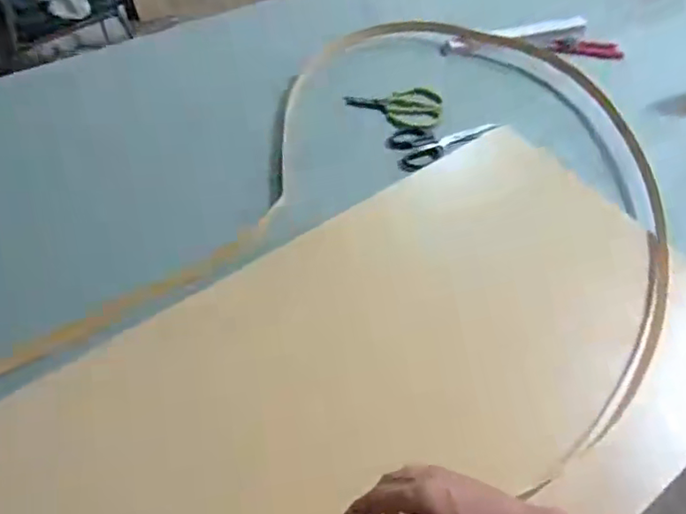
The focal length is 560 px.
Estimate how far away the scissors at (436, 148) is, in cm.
94.3
